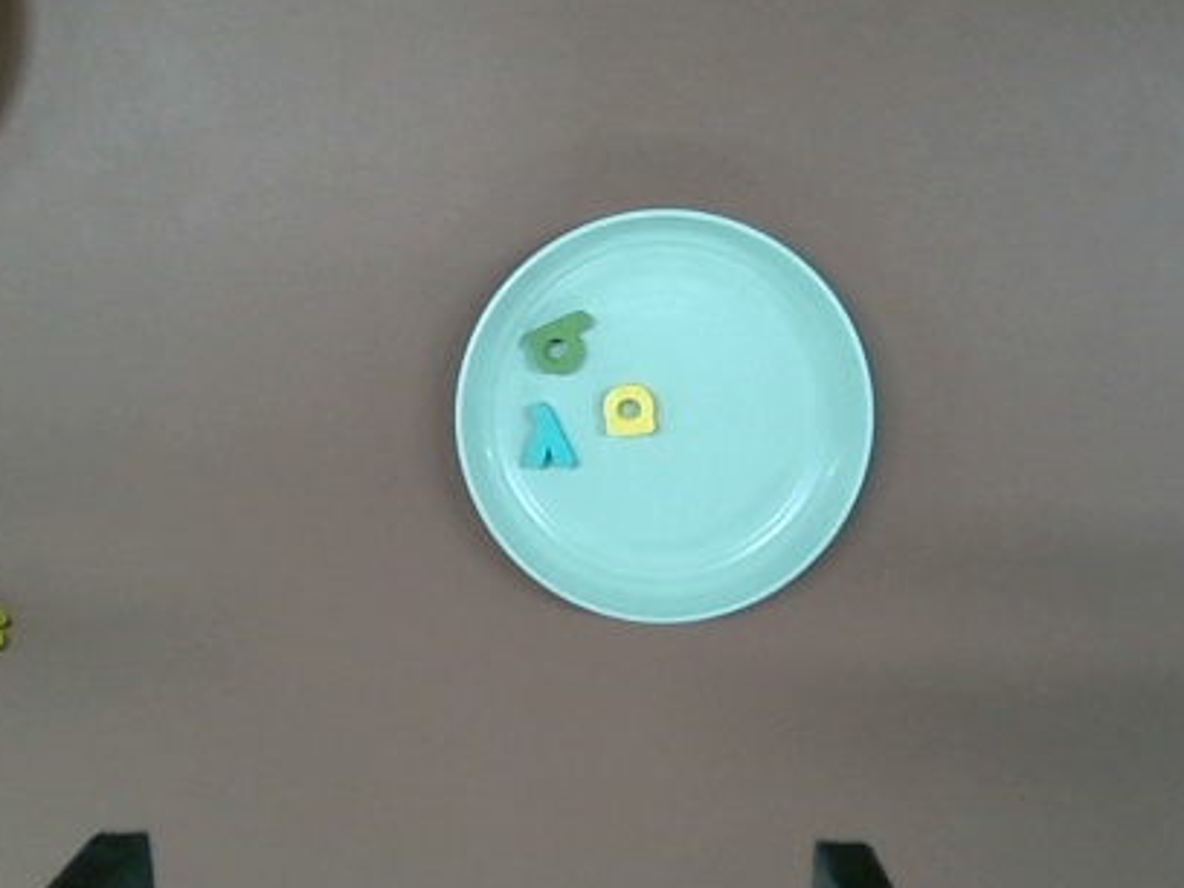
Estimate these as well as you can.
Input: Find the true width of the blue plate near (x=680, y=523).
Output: Around 197 mm.
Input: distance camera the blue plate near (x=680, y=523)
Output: Around 564 mm.
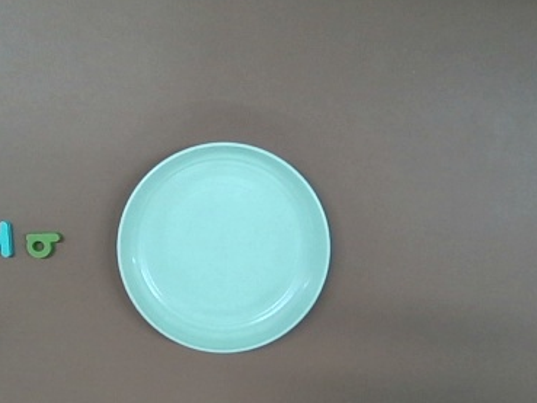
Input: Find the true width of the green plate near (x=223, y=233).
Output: Around 197 mm.
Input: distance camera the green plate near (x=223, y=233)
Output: Around 544 mm.
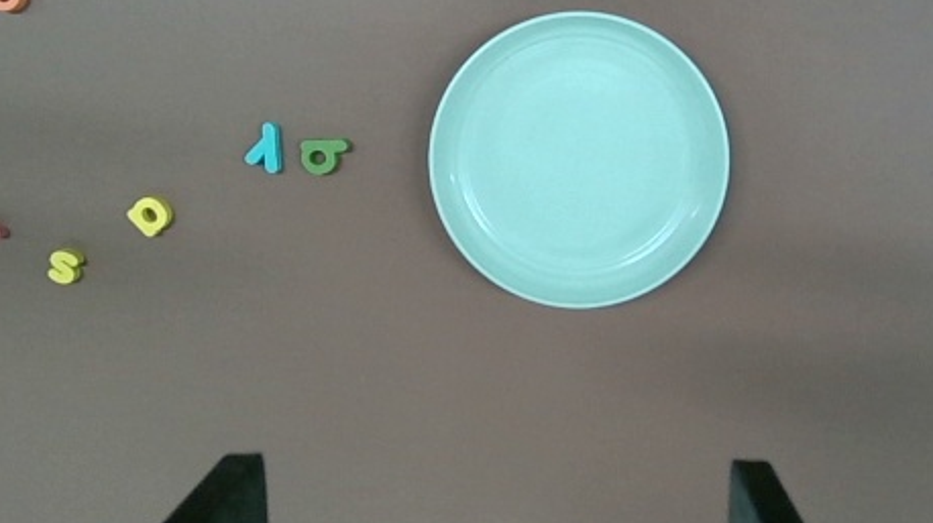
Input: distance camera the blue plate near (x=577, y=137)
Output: Around 540 mm.
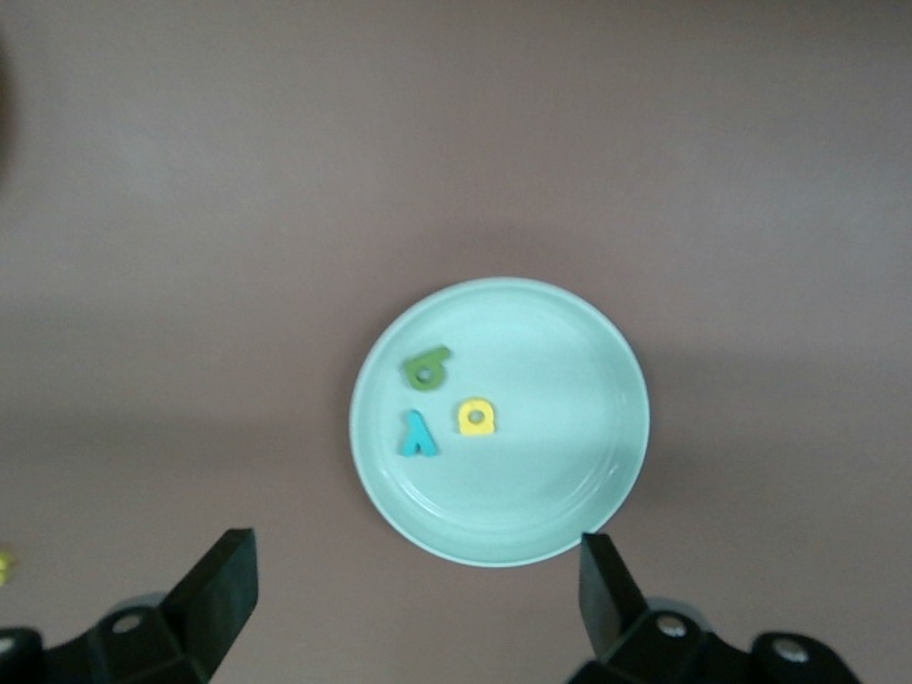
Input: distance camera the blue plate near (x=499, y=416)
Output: Around 388 mm.
